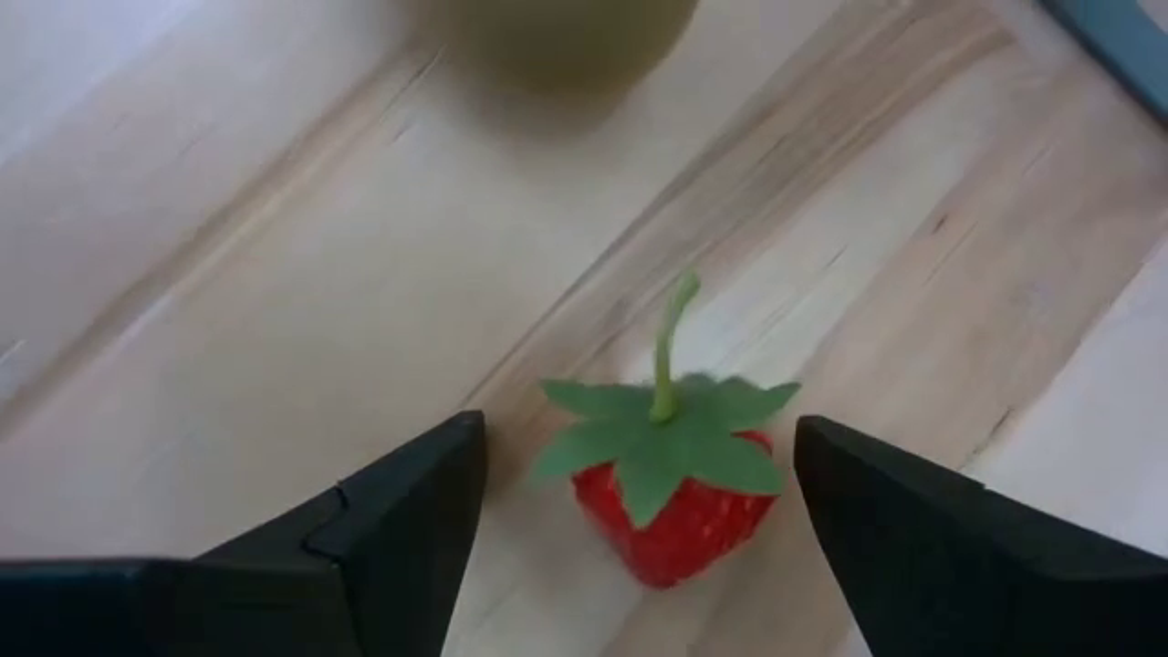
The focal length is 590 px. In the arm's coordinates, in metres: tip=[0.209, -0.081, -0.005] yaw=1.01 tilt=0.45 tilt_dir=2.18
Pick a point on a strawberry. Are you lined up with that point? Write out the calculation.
Strawberry: at (663, 453)
Going straight down, the gripper lands at: (644, 437)
Error right in the picture: about -0.003 m
Error up in the picture: about 0.001 m
Picture right, in the arm's axes = (cos(yaw), sin(yaw)) = (cos(1.01), sin(1.01)) = (0.532, 0.847)
Picture up, in the arm's axes = (-sin(yaw), cos(yaw)) = (-0.847, 0.532)
Move = error right * picture right + error up * picture up = -0.003 * (0.532, 0.847) + 0.001 * (-0.847, 0.532) = (-0.002, -0.002) m
Goal = tip + move = (0.209, -0.081) + (-0.002, -0.002) = (0.207, -0.083) m
Distance to move = sqrt((-0.002)^2 + (-0.002)^2) = 0.003 m
Lined up (within 0.02 m)? 0.003 < 0.02, so yes
